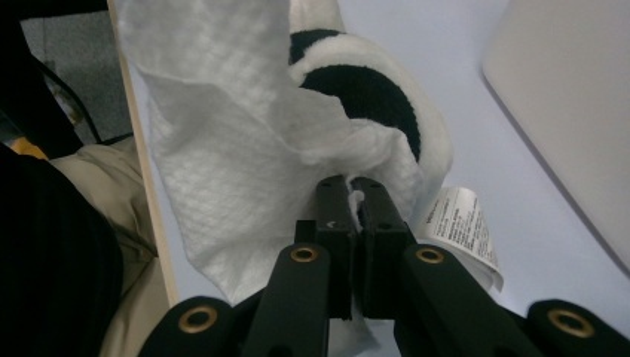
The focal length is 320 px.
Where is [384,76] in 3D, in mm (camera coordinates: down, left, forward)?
(-44, -30, 139)

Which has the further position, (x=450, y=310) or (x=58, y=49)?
(x=58, y=49)

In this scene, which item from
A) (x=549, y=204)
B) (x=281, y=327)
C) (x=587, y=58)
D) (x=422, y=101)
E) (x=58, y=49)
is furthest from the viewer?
(x=58, y=49)

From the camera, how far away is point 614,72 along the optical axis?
7.56 inches

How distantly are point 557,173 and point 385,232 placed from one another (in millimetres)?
254

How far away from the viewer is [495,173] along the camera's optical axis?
0.876 feet

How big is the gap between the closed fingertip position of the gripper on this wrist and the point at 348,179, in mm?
7

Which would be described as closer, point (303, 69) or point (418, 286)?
point (418, 286)

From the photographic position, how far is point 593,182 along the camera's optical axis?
22.7 cm

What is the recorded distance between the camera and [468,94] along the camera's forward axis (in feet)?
1.003

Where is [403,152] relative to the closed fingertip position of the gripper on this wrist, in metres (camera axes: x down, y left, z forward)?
(-0.016, -0.022, 0.000)

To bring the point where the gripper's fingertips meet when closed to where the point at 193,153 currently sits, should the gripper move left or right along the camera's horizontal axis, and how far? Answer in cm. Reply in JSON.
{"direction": "left", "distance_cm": 4.4}

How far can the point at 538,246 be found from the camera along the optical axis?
23.8cm

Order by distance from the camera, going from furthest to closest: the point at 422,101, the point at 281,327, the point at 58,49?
the point at 58,49, the point at 422,101, the point at 281,327

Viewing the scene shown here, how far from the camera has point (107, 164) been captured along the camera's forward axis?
39.7 centimetres

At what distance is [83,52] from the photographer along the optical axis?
1.296 metres

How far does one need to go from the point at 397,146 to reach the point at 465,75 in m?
0.254

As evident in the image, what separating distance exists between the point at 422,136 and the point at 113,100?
1336 mm

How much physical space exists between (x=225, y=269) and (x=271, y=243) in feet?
0.059

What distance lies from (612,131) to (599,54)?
0.161ft

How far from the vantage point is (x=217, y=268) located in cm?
10.9

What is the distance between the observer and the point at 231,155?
0.305 ft

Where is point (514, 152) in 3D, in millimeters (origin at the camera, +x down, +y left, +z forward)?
(-23, -172, 276)

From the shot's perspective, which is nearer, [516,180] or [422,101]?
[422,101]

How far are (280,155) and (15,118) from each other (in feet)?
1.841

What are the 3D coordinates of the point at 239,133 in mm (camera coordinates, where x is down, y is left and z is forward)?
(-13, 21, 89)

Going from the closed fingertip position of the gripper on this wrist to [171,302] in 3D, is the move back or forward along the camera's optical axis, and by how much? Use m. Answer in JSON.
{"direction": "forward", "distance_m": 0.120}
